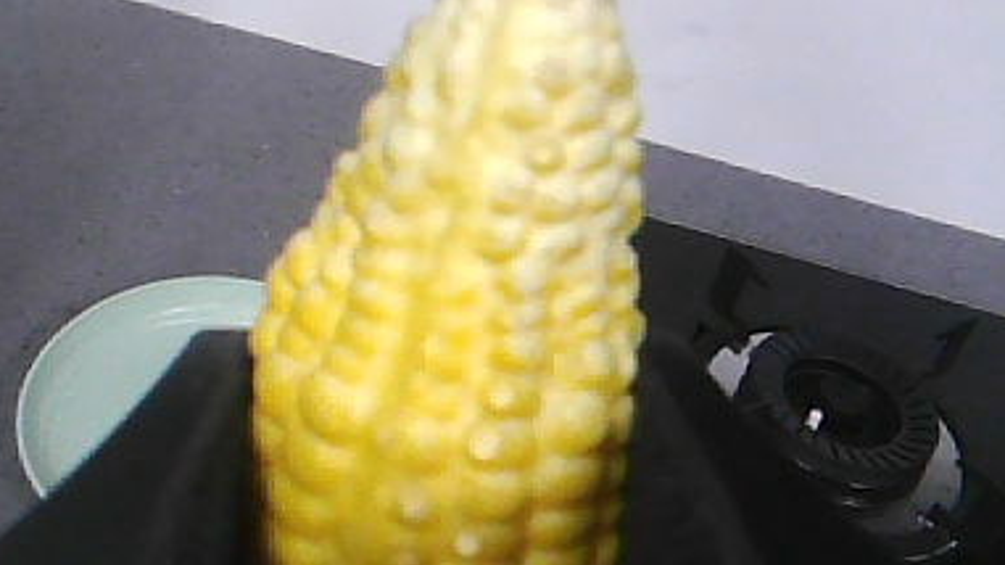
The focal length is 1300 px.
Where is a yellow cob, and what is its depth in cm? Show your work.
Location: (449, 328)
Edge pixels: (254, 347), (631, 367)
Size in the image = √((631 - 254)² + (367 - 347)²) = 378 px
Physical size ≈ 3.3 cm
Distance = focal length × physical size / size in the image = 1300 × 3.3 / 378 = 11.3 cm
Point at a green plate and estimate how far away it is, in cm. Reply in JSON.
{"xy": [104, 360], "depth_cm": 70.6}
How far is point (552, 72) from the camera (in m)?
0.109
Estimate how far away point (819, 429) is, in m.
0.726
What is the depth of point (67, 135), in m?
0.879
